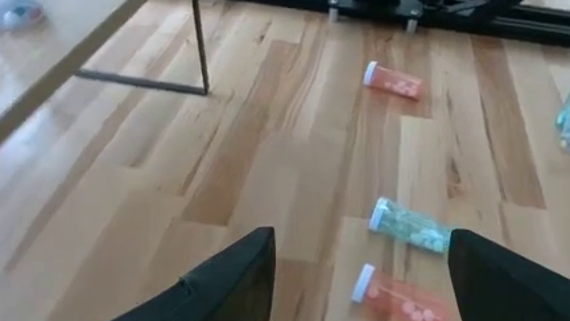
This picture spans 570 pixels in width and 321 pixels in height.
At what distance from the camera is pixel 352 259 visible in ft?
1.034

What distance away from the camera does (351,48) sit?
52.2 cm

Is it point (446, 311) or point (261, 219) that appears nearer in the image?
point (446, 311)

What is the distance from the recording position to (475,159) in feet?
1.273

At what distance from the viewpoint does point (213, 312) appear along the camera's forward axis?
64mm

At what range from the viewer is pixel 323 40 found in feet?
1.757

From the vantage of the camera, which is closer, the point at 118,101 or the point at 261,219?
the point at 261,219

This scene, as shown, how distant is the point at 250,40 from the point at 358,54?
13.3 cm

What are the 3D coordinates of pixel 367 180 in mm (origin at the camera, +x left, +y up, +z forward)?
(-73, -17, 370)

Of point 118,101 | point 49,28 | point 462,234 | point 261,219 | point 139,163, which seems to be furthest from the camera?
point 118,101

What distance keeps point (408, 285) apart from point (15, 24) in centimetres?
29.6

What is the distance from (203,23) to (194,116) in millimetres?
184

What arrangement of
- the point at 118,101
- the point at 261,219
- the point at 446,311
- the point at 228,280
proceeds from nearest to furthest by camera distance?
the point at 228,280 → the point at 446,311 → the point at 261,219 → the point at 118,101

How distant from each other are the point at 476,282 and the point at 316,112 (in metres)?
0.356

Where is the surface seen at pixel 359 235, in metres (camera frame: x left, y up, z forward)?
(-0.059, -0.059, 0.330)

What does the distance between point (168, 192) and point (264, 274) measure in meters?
0.286

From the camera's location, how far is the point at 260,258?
0.284 ft

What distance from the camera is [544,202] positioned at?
350mm

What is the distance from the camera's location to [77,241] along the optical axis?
0.329m

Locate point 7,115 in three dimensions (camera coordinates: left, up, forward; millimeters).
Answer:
(126, 20, 210)

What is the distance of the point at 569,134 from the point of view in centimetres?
39.3

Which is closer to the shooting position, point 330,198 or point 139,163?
point 330,198

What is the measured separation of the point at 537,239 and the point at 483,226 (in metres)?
0.044
